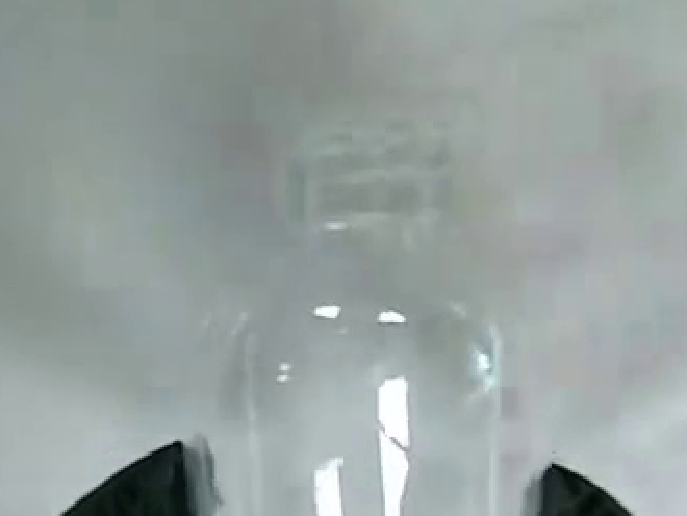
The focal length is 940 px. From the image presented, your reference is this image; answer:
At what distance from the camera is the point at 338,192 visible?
0.121m

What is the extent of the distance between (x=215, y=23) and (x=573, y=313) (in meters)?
0.060

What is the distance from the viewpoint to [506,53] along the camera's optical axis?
114 millimetres

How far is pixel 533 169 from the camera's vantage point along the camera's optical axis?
0.393ft

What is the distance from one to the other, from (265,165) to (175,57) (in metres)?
0.017

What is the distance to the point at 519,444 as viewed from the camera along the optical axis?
0.133 m

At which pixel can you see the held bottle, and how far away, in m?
(359, 385), 0.130 m

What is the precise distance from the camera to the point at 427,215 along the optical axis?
0.399 feet

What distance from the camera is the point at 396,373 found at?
0.128 meters

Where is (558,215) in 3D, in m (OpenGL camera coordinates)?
(0.028, 0.005, -0.122)

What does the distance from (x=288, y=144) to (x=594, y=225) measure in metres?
0.041

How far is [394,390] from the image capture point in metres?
0.129

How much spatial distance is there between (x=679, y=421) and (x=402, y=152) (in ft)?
0.185

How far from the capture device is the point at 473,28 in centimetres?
11.3

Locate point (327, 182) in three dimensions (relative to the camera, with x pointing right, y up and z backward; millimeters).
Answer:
(-2, 10, -120)
